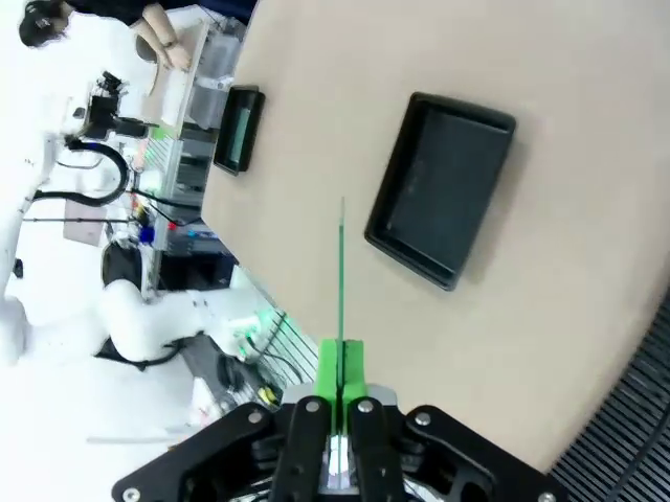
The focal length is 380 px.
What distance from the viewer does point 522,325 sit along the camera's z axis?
337 millimetres

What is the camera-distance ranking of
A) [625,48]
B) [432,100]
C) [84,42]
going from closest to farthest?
[625,48]
[432,100]
[84,42]

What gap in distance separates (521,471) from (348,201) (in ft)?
1.551

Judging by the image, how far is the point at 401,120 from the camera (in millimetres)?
453

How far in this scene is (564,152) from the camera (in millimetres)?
300

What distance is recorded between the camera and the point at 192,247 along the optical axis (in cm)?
197.9

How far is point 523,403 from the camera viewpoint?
328 mm

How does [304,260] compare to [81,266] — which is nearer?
[304,260]

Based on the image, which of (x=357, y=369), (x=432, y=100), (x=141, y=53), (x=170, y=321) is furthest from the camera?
(x=141, y=53)

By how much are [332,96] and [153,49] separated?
1622mm

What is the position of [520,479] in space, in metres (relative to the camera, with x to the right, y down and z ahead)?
(0.047, 0.055, 0.075)

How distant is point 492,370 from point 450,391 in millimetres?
62

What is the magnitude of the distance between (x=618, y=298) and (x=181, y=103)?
5.929 ft

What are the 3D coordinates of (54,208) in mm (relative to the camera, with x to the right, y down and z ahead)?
(-2182, -414, 2335)

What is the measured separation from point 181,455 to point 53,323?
0.849 metres

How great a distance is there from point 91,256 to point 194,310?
8.019ft

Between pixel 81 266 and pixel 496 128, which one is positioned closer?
pixel 496 128

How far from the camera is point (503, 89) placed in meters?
0.344

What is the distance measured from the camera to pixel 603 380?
267 mm

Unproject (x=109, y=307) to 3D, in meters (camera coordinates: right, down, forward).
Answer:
(-0.522, 0.108, 0.759)

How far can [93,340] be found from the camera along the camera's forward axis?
0.720 m

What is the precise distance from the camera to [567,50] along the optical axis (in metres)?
0.282

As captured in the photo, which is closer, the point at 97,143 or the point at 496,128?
the point at 496,128
